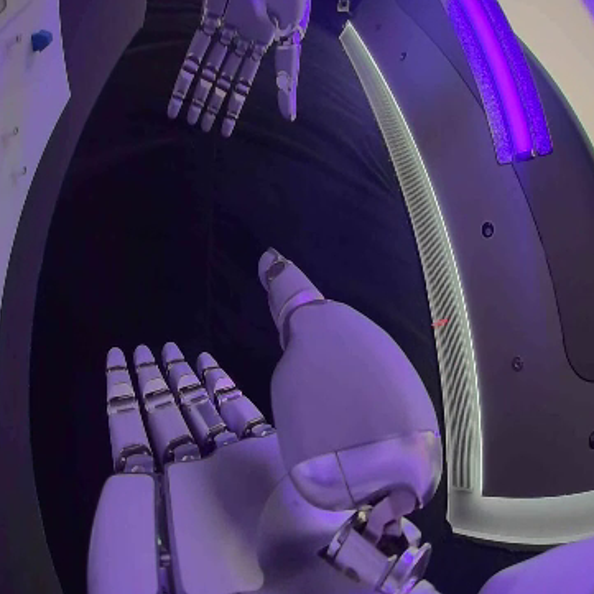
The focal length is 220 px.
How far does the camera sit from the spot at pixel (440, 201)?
1112 millimeters
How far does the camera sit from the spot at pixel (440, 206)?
1112 millimeters
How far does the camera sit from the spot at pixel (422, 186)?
1169 millimeters
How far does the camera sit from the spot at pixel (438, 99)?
1053 millimeters
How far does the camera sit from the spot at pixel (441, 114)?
1050 millimeters
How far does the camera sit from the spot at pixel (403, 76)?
1236 millimeters
